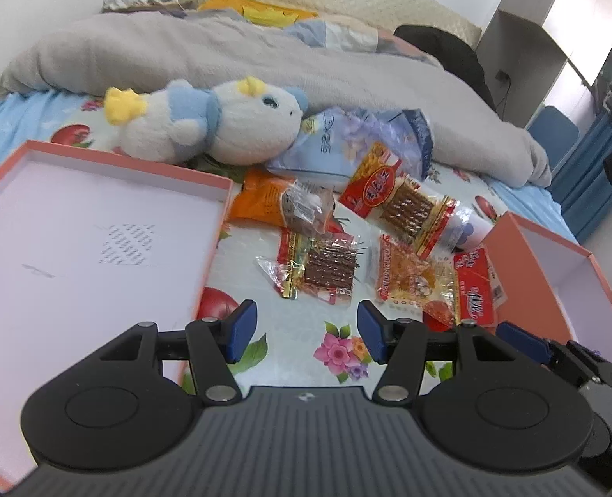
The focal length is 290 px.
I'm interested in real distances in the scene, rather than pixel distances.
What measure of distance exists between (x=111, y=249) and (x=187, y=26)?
48.1 cm

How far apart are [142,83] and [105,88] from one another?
88 millimetres

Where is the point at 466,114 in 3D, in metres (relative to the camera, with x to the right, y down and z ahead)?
(0.433, -0.360, 0.641)

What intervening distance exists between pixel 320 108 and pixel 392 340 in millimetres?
424

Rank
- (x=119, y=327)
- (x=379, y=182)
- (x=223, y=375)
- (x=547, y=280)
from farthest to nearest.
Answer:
1. (x=379, y=182)
2. (x=547, y=280)
3. (x=119, y=327)
4. (x=223, y=375)

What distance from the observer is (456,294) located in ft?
1.08

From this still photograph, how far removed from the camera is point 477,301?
1.011 ft

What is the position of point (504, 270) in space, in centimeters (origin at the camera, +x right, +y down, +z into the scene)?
(23.7, 2.8, 28.9)

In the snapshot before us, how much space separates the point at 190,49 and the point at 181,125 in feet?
0.87

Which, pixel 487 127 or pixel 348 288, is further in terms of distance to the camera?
pixel 487 127

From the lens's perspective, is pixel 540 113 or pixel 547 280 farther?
pixel 540 113

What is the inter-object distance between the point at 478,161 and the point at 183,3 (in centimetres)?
172.9

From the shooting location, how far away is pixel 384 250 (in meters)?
0.34

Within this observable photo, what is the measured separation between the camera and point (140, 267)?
232 mm

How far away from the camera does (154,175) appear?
28.6 cm

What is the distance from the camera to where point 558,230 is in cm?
66.5

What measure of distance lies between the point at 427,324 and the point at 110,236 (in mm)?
344

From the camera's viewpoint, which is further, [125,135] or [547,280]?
[125,135]

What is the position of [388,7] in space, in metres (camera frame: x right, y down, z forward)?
(0.499, -1.452, 1.260)

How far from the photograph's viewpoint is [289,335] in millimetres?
244

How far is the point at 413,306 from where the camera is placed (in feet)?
1.02

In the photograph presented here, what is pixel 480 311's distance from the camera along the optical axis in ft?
0.98

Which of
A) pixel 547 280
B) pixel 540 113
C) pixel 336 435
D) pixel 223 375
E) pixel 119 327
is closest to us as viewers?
pixel 336 435
